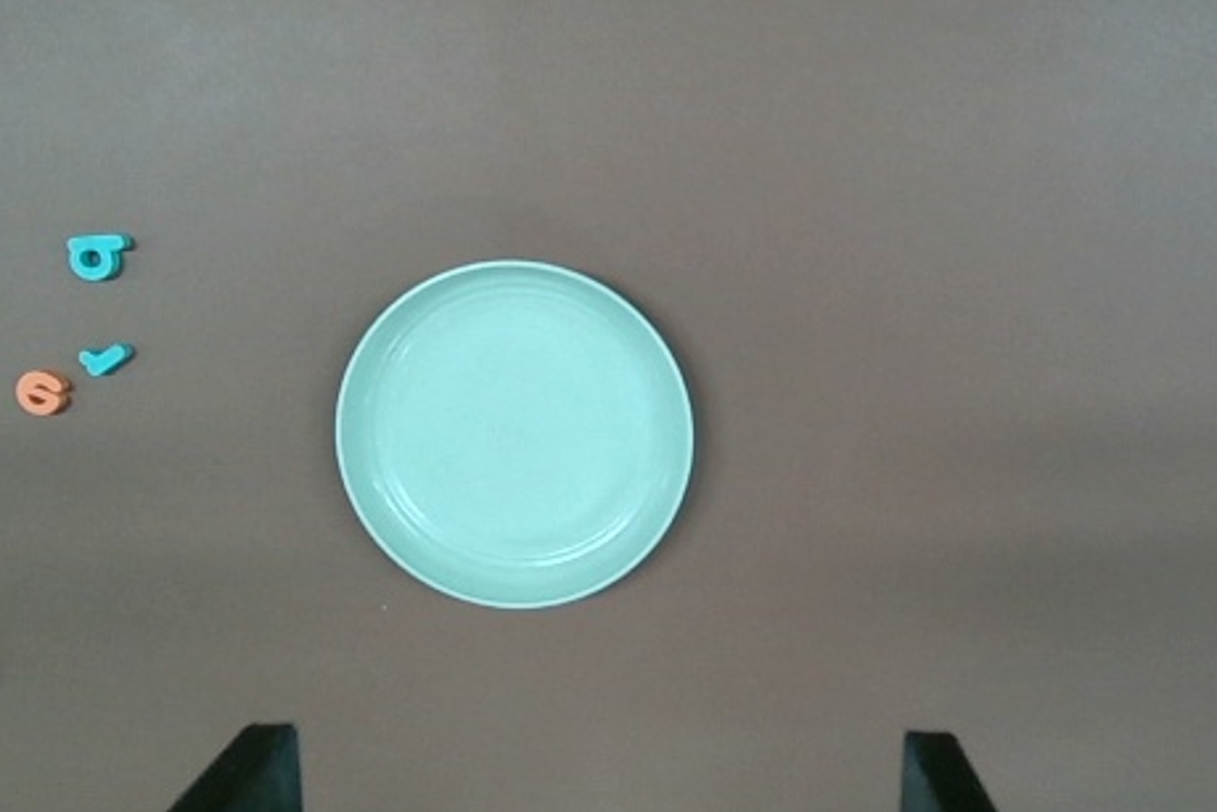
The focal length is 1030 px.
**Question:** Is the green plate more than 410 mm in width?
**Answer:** No.

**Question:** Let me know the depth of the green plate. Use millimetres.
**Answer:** Maybe 590 mm.

